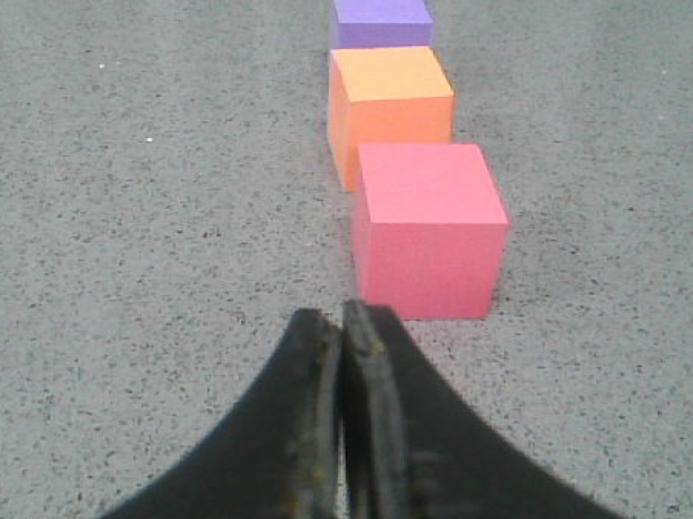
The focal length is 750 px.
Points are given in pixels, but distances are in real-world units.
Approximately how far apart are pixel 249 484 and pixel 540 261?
344mm

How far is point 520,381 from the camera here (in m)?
0.339

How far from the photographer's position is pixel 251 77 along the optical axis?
20.70 inches

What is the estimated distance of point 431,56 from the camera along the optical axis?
43.4cm

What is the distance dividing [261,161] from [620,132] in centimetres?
23.8

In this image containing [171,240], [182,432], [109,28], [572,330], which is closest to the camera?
[182,432]

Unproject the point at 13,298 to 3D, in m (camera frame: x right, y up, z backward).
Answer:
(-0.156, -0.018, -0.357)

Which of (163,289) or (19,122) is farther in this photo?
(19,122)

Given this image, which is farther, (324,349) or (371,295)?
(371,295)

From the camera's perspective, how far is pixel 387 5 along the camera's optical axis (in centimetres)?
49.0

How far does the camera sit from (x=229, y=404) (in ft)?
1.052

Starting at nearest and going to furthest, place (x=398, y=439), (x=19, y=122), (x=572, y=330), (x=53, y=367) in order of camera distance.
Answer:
(x=398, y=439) → (x=53, y=367) → (x=572, y=330) → (x=19, y=122)

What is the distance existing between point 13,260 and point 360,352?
1.047ft

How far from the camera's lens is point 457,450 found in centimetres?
7.9

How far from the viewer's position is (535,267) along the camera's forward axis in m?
0.394

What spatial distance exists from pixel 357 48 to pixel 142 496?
1.445 ft

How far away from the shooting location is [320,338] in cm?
11.0

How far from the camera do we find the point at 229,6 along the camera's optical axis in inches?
24.13

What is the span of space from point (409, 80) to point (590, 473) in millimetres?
218

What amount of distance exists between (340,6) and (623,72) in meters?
0.227

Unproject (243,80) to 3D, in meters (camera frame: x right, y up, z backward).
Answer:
(-0.073, 0.126, -0.523)

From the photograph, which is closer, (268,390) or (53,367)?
(268,390)

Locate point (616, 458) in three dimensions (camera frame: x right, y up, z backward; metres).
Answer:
(0.108, -0.079, -0.314)
